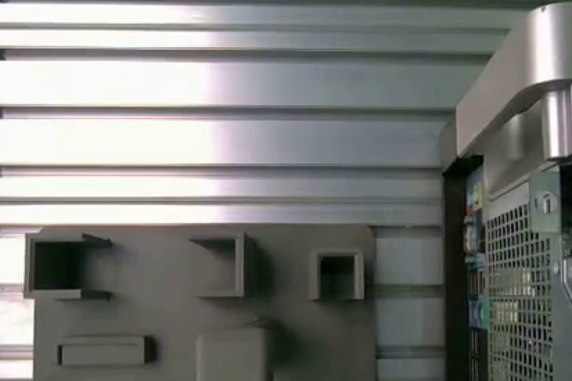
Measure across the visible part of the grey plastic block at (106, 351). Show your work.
Real size ≈ 5.8 cm
Opposite edges: (57, 351), (151, 351)
Apparent size = 151 − 57 = 94 px
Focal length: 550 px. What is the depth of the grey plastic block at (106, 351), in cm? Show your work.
Distance = focal length × real size / apparent size = 550 × 5.8 / 94 = 33.9 cm
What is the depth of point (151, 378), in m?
0.35
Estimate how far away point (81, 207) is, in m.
0.36
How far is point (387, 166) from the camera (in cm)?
36.8
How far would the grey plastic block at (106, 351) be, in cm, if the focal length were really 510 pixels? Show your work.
Distance = focal length × real size / apparent size = 510 × 5.8 / 94 = 31.5 cm
